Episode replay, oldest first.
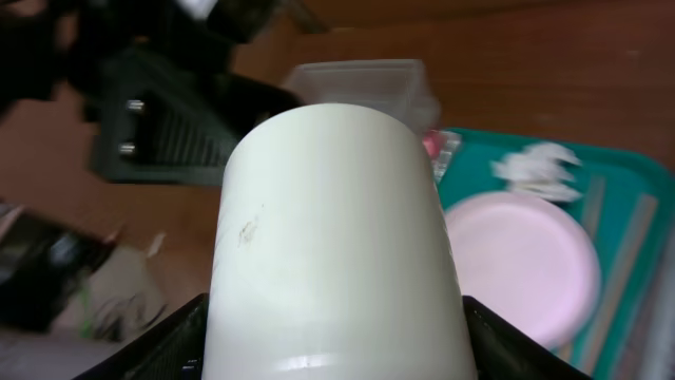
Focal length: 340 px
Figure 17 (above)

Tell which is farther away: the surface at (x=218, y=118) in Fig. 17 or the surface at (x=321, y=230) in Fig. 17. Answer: surface at (x=218, y=118) in Fig. 17
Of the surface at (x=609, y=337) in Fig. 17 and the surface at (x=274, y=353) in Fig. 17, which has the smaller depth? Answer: surface at (x=274, y=353) in Fig. 17
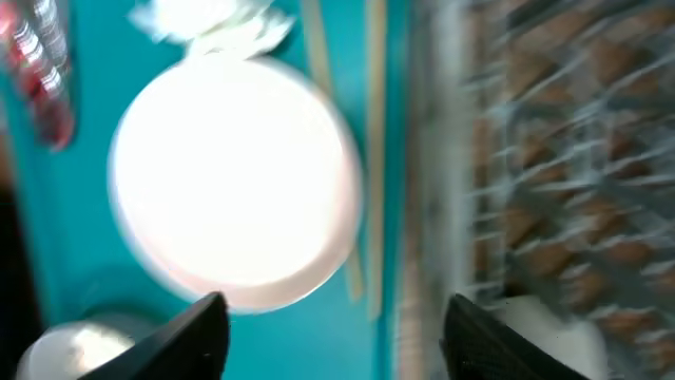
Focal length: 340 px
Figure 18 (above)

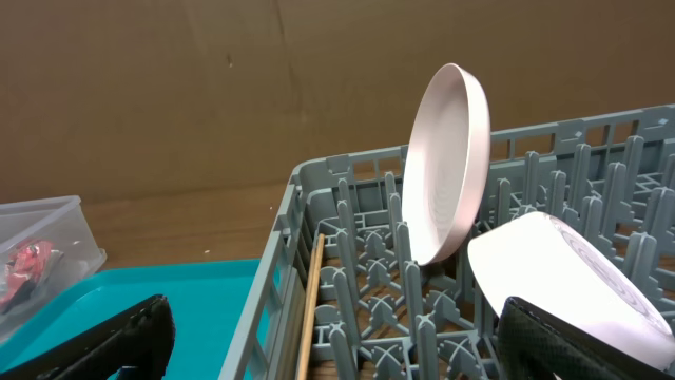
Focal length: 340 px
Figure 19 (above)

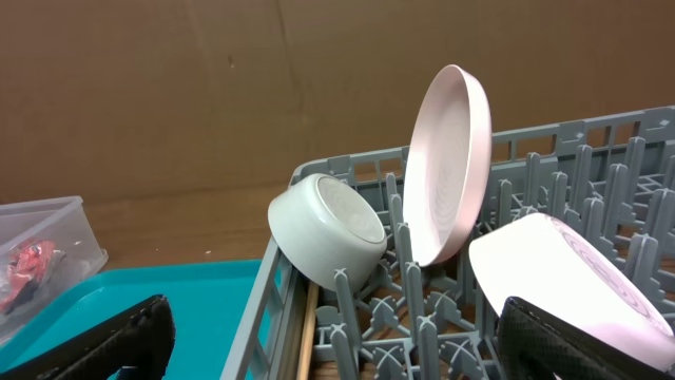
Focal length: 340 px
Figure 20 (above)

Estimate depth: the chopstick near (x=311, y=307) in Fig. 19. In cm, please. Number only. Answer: 30.4
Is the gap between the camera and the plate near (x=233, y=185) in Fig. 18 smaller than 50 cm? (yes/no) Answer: Yes
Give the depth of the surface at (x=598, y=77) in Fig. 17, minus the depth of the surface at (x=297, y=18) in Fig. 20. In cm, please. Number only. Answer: -7.7
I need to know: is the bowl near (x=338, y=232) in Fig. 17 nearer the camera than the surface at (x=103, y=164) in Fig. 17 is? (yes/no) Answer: Yes
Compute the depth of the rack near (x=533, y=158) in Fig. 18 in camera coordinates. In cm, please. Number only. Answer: 22.8
